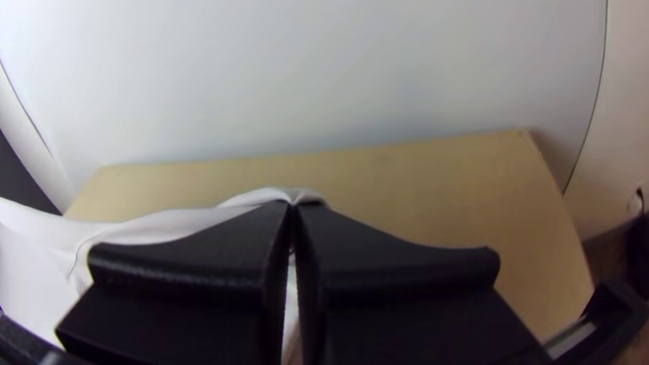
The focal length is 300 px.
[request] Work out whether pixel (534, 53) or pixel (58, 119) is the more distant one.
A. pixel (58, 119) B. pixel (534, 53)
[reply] A. pixel (58, 119)
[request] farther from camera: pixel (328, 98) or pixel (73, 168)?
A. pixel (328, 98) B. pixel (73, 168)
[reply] B. pixel (73, 168)
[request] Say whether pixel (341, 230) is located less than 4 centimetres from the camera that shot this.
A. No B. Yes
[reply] A. No
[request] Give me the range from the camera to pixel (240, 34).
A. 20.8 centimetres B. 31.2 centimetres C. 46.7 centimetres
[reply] C. 46.7 centimetres
